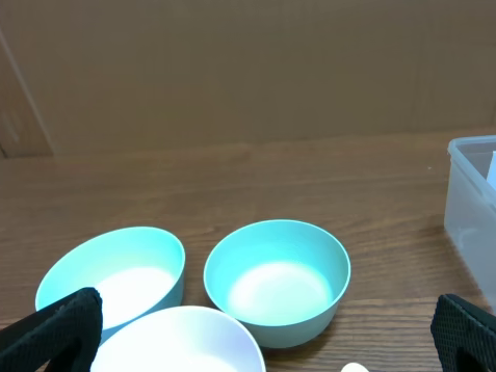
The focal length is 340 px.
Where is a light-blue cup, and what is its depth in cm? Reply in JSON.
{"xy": [277, 267], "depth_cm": 33.2}
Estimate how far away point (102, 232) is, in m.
0.414
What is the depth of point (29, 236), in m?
0.418
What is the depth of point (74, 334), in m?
0.082
